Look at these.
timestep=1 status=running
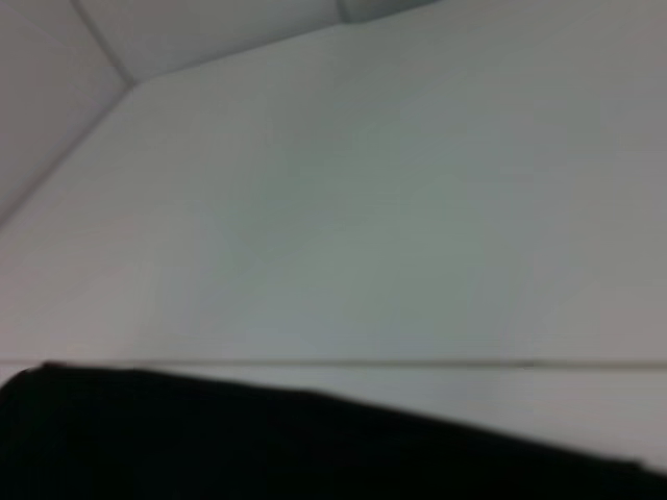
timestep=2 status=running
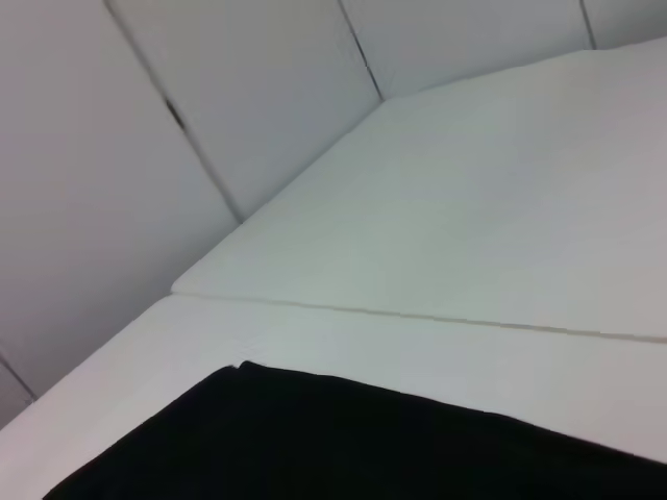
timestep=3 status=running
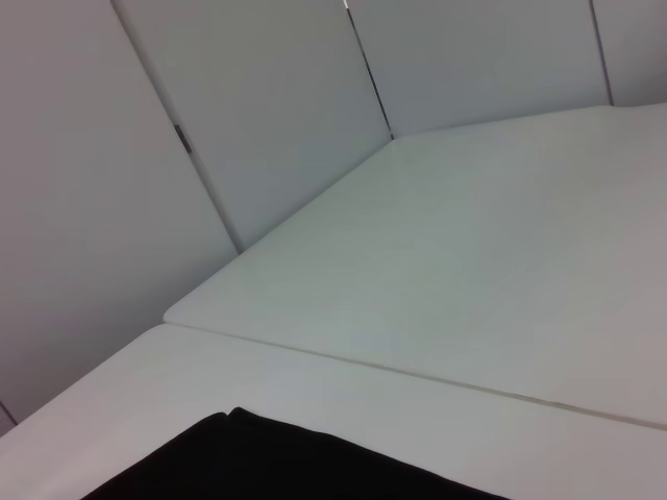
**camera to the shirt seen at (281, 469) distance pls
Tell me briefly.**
48.6 cm or so.

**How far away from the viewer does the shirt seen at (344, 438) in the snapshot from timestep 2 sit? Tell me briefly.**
Around 45.9 cm.

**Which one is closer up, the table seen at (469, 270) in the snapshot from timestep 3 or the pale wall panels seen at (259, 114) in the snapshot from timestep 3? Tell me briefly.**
The table, it seems.

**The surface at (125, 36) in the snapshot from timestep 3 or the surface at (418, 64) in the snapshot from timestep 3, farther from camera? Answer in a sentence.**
It would be the surface at (418, 64) in the snapshot from timestep 3.

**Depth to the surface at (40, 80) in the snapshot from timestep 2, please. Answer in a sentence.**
Its depth is about 82.9 cm.

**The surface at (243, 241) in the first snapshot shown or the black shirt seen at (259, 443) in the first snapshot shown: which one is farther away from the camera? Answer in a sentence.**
The farther one is the surface at (243, 241) in the first snapshot shown.

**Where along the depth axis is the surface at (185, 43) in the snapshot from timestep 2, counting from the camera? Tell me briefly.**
Roughly 92.5 cm.

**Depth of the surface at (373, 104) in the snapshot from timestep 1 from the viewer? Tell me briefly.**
Somewhere near 66.7 cm.

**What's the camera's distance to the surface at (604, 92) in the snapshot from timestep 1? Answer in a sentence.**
The depth is 52.1 cm.

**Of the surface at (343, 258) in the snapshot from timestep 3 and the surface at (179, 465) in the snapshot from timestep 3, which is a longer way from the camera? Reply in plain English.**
The surface at (343, 258) in the snapshot from timestep 3, by depth.

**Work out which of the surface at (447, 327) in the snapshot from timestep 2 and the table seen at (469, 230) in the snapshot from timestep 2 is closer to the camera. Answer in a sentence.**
The surface at (447, 327) in the snapshot from timestep 2 is in front.

